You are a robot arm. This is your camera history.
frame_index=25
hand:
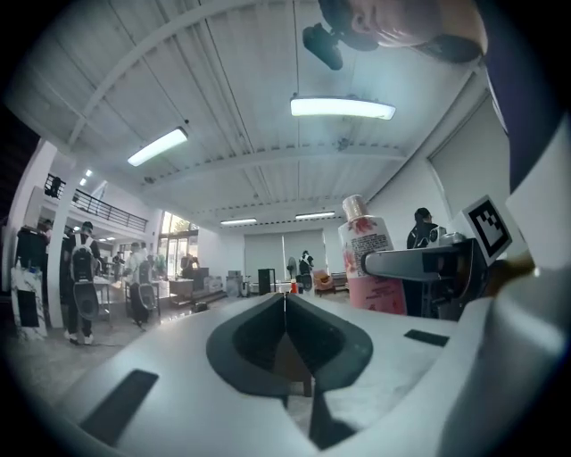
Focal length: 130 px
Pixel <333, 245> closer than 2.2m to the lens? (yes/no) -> no
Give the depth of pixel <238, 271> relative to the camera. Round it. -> Looks like 5.1m.
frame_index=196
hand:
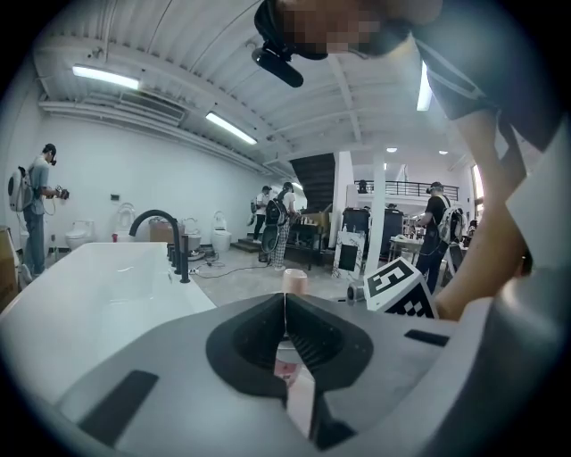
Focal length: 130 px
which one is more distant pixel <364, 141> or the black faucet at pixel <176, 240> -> The farther one is pixel <364, 141>.
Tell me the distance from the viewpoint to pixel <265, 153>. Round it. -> I'd estimate 3.6m.
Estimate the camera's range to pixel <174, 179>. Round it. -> The depth is 2.5m.
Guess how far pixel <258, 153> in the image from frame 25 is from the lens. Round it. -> I'd say 2.0m.
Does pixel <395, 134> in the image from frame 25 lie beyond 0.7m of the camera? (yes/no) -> yes
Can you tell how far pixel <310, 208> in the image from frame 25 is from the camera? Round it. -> I'd estimate 4.1m.
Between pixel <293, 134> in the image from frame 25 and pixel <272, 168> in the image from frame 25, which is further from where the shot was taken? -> Looks like pixel <272, 168> in the image from frame 25.
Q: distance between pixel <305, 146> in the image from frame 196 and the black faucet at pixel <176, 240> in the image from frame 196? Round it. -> My estimate is 3.5m.
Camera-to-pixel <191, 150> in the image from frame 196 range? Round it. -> 2.7m, roughly.
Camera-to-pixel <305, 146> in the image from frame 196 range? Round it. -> Roughly 3.1m from the viewpoint.
